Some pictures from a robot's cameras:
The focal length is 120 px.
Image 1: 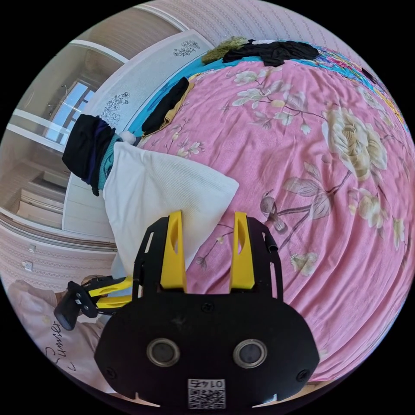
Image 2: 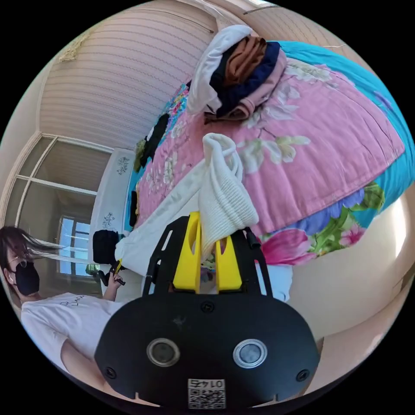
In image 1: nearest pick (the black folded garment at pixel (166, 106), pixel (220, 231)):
pixel (220, 231)
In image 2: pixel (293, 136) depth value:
9.2 inches
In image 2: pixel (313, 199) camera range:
8.0 inches
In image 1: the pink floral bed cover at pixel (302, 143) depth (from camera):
8.0 inches
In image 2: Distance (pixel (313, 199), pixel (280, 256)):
7.0 inches
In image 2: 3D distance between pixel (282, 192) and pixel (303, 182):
2.3 inches
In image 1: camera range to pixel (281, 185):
8.2 inches
